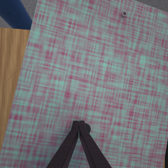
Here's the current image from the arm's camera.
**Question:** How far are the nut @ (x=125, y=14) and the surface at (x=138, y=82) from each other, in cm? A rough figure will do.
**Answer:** 14 cm.

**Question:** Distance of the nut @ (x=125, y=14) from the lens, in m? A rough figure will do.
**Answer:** 0.18 m.

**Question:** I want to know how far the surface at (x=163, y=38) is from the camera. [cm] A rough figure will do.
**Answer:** 19 cm.

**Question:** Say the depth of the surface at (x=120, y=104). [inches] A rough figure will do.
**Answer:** 7 in.

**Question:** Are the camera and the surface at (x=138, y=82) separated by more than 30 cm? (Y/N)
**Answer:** N.

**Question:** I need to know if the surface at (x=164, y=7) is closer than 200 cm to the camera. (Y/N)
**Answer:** Y.

